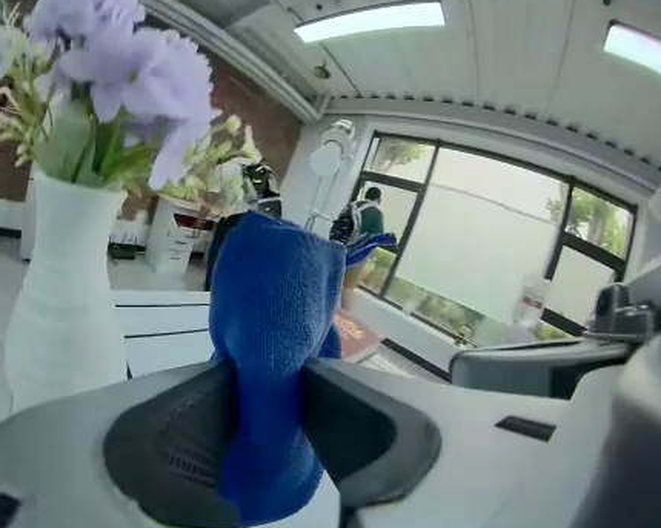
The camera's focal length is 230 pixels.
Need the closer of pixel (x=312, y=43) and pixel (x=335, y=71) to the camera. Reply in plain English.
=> For pixel (x=312, y=43) versus pixel (x=335, y=71), closer to the camera is pixel (x=312, y=43).
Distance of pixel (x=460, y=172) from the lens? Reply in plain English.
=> Pixel (x=460, y=172) lies at roughly 8.9 ft from the camera.
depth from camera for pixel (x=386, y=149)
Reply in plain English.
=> Pixel (x=386, y=149) sits 10.1 ft from the camera.
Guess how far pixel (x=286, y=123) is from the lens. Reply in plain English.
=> The distance between the lens and pixel (x=286, y=123) is 10.3 ft.
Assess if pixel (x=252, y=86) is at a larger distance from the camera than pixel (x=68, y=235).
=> Yes.
